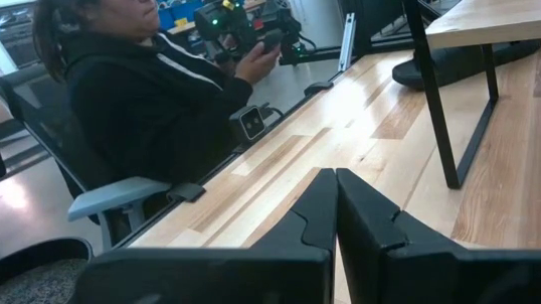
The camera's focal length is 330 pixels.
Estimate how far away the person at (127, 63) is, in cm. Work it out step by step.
Physical size ~ 39.3 cm
Edges: (37, 2), (231, 135)
Size in the image = sqrt((231 - 37)**2 + (135 - 2)**2) = 235 px
Depth = focal length * physical size / size in the image = 330 * 39.3 / 235 = 55.2 cm
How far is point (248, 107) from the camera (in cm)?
51.5
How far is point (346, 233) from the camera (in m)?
0.086
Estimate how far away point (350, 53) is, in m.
0.777
